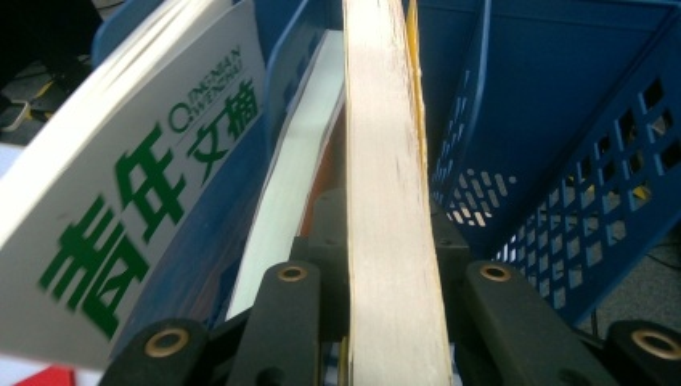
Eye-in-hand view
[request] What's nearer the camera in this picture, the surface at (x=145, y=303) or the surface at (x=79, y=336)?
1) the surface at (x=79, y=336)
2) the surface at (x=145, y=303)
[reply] 1
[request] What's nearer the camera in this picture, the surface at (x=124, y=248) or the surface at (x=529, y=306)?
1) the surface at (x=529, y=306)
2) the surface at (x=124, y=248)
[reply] 1
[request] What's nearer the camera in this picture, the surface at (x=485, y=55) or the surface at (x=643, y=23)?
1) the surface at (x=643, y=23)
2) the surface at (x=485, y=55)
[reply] 2
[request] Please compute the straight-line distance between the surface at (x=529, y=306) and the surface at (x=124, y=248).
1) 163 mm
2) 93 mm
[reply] 1
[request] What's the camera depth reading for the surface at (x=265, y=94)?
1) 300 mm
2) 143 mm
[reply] 2
